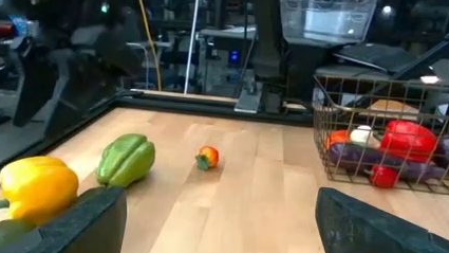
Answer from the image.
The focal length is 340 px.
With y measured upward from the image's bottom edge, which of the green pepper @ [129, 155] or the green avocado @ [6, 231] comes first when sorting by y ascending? the green avocado
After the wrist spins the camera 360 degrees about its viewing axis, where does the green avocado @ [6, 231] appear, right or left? left
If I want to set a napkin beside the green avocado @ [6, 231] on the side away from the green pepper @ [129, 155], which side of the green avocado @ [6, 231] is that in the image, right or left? left
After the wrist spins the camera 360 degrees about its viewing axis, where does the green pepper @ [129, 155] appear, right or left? left
